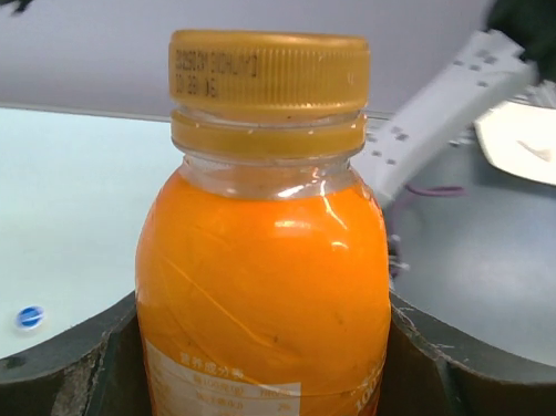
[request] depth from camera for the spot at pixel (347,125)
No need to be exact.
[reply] ~9 centimeters
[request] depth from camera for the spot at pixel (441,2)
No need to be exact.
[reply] ~64 centimeters
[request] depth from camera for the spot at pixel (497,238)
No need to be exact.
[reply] ~65 centimeters
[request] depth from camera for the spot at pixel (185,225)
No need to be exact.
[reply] ~9 centimeters
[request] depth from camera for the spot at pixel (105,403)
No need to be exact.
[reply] ~8 centimeters
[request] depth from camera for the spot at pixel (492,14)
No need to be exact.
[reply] ~43 centimeters
